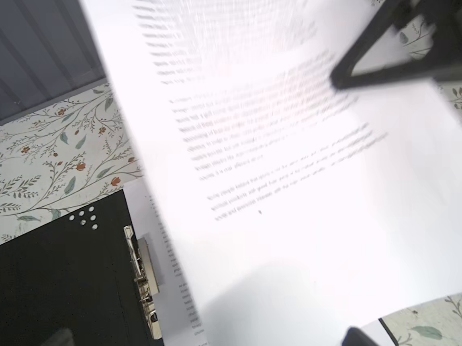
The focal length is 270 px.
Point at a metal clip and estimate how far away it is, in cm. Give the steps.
Pixel: (146, 282)
Edges: (131, 226), (160, 338)
Apparent size = √((160 - 131)² + (338 - 226)²) = 116 px
True size ≈ 13.2 cm
Distance = focal length · true size / apparent size = 270 · 13.2 / 116 = 30.7 cm
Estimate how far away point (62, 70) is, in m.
0.546
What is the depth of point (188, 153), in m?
0.174
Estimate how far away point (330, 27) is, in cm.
21.1
